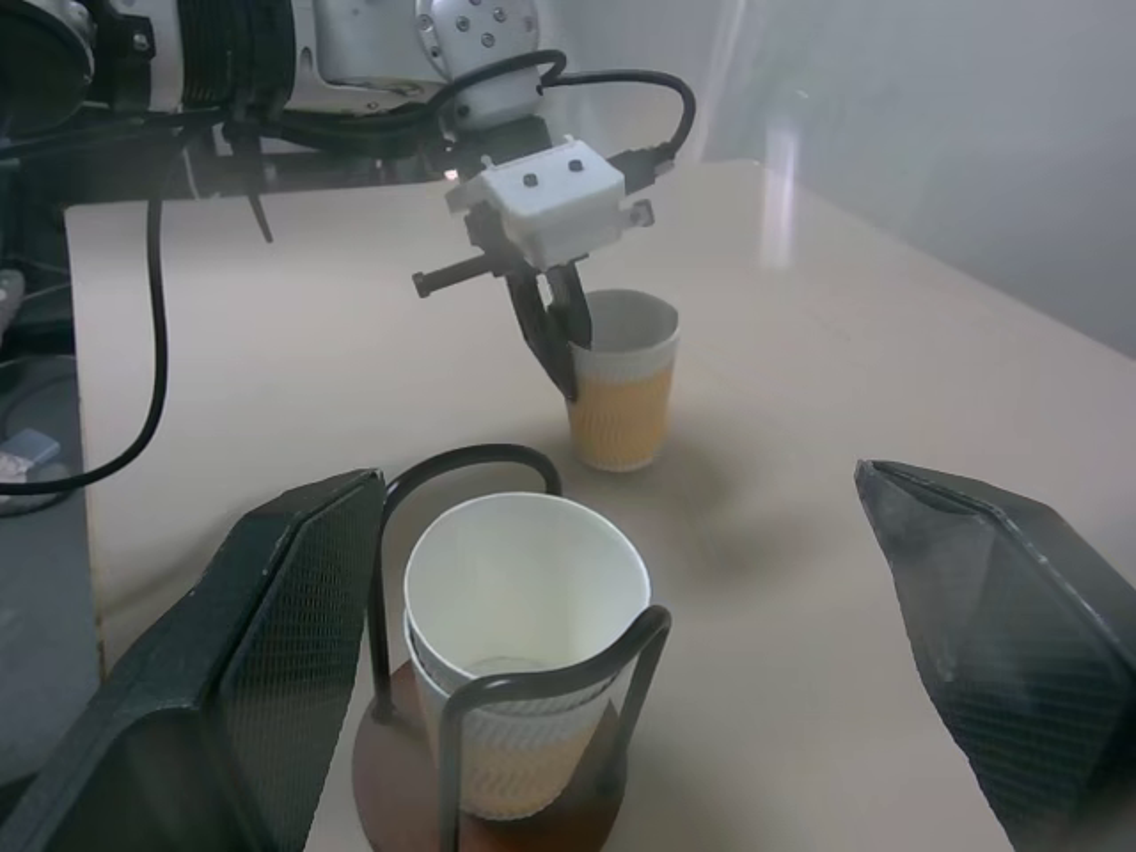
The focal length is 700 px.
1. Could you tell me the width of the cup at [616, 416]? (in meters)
0.053 meters wide.
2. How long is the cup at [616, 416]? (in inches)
Around 4.1 inches long.
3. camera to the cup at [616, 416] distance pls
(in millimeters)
It's roughly 381 millimeters from the lens.
